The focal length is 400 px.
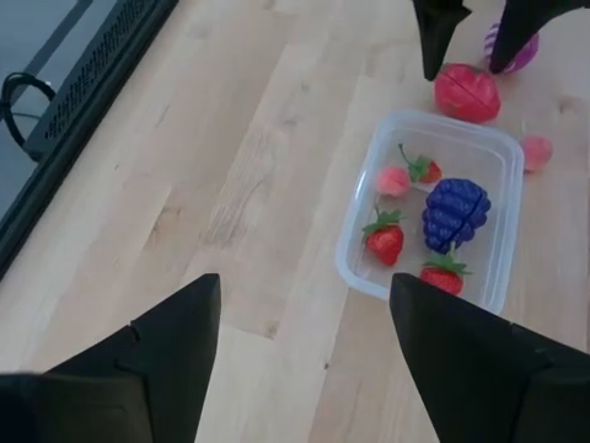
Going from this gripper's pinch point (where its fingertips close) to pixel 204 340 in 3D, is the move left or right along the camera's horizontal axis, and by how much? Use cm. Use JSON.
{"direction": "left", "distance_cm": 2.4}

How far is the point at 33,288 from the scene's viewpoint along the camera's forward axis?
0.34 m

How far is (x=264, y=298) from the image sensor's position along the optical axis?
1.115ft

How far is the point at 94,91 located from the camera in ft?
1.38

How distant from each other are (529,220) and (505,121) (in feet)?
0.37

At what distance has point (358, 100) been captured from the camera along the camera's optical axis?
43.5cm

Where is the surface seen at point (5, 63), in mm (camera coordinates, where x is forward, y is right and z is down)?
(1652, -1261, -689)

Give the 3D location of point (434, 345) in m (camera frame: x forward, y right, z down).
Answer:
(0.084, 0.029, 0.026)

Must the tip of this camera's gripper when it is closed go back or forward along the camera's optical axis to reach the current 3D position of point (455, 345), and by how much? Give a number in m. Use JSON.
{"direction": "back", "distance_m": 0.032}

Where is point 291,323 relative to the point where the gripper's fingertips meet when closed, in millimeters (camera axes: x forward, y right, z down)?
(221, -7, 64)

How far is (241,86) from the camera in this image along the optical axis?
0.44 m

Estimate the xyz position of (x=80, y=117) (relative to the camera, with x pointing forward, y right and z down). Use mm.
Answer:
(405, -226, -110)

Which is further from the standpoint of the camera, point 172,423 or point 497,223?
point 497,223

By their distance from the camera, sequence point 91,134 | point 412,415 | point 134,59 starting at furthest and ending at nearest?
point 134,59
point 91,134
point 412,415

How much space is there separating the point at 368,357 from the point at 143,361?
0.934ft

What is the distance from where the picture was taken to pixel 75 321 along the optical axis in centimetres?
33.1

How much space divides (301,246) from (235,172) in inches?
4.04

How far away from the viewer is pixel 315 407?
0.30 metres

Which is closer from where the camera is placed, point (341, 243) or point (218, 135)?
point (341, 243)

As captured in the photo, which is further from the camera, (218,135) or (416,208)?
(218,135)

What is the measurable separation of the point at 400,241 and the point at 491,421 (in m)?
0.27

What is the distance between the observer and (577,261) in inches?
13.86

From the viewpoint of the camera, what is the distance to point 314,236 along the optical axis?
0.36 m

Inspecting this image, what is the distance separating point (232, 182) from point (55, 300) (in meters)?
0.19

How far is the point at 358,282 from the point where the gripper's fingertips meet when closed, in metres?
0.19

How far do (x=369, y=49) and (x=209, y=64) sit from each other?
0.19m

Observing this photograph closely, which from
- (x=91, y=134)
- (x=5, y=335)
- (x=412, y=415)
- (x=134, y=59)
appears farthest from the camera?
(x=134, y=59)
